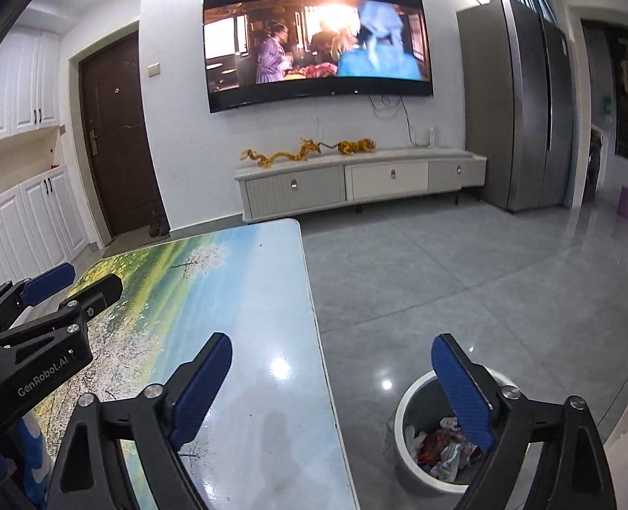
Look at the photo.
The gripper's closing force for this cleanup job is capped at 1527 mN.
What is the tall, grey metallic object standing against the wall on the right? It is a refrigerator.
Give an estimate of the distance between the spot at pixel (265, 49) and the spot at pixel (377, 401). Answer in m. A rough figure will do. 1.84m.
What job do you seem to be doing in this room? Tidying up and throwing away trash.
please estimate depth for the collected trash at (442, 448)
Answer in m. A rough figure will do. 0.37m.
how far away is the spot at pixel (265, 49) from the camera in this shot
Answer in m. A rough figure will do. 1.27m.
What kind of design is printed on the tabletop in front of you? The tabletop has a nature scene with blossoming trees, green and yellow light, and blue areas.
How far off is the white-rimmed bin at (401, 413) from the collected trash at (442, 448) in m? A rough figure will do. 0.16m.
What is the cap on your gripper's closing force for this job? The closing force is capped at 1527 mN.
